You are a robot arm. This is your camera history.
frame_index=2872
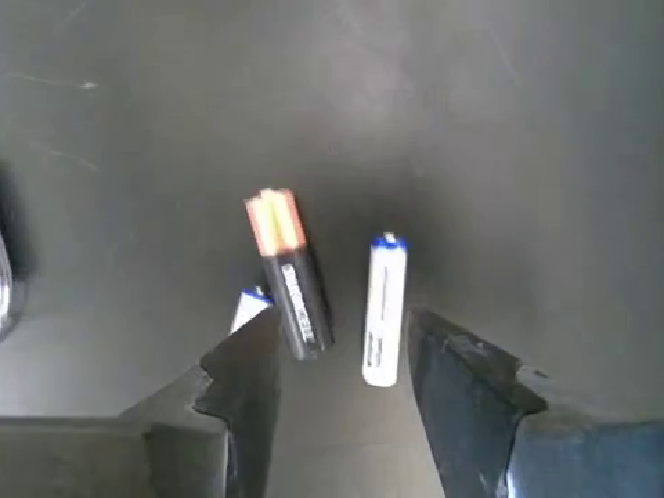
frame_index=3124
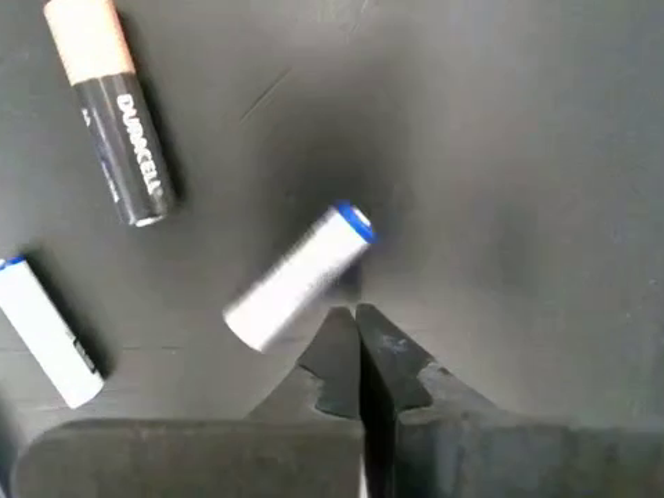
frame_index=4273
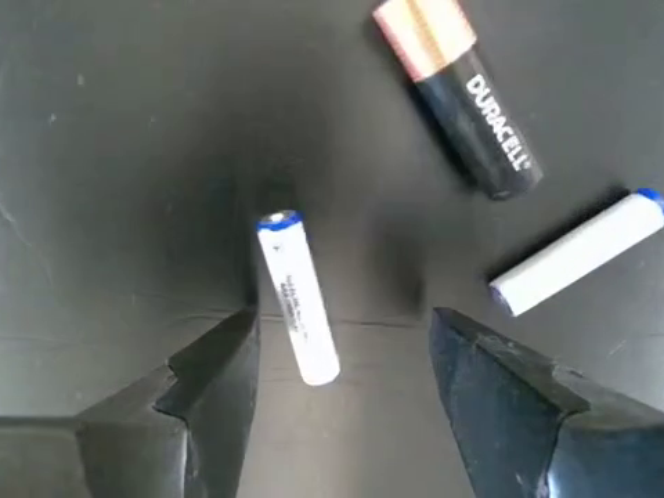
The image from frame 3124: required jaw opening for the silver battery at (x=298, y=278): 0.014 meters
